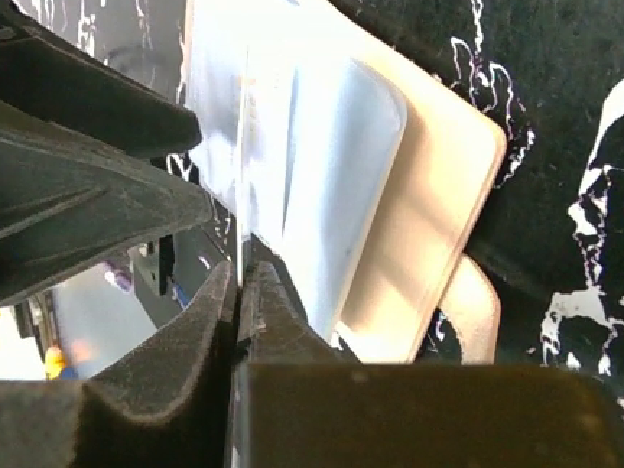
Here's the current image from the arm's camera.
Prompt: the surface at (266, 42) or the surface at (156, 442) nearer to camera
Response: surface at (156, 442)

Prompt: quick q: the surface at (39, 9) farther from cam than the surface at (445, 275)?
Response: yep

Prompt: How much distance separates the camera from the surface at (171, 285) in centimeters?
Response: 38.6

